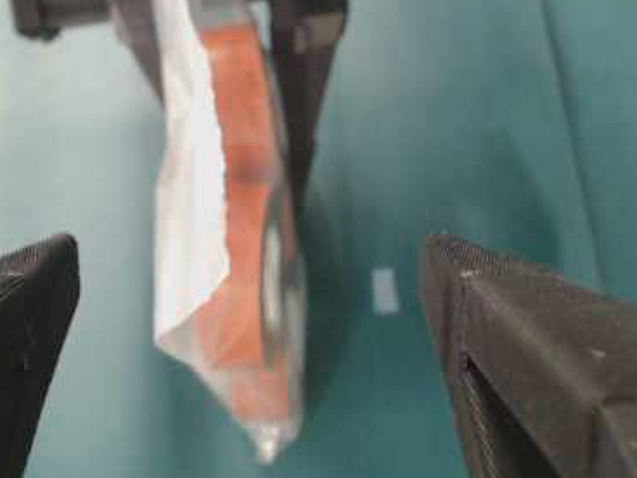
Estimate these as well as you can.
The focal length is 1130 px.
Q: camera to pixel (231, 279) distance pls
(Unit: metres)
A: About 0.337 metres
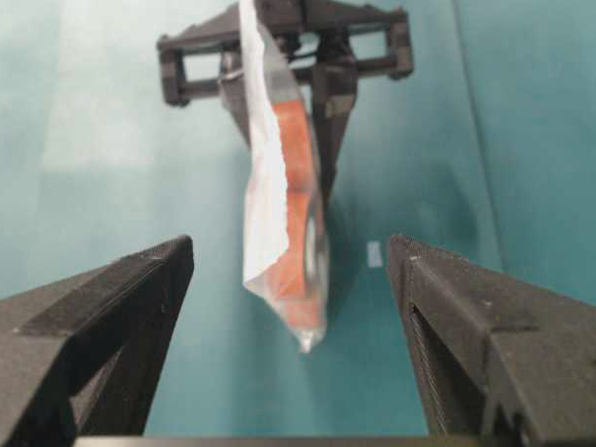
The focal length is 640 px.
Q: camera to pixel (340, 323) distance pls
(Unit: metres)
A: About 0.421 metres
